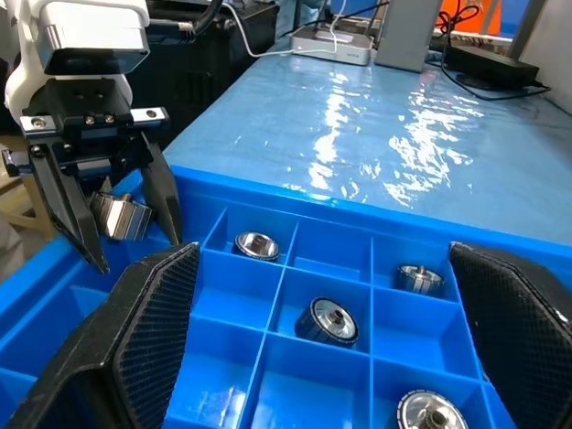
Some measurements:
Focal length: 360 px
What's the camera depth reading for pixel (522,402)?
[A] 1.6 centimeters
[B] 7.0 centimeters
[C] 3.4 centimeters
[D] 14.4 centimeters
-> B
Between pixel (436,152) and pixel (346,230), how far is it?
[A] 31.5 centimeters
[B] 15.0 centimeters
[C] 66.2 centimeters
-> A
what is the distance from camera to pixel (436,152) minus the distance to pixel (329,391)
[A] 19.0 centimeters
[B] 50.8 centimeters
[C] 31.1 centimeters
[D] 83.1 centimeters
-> C
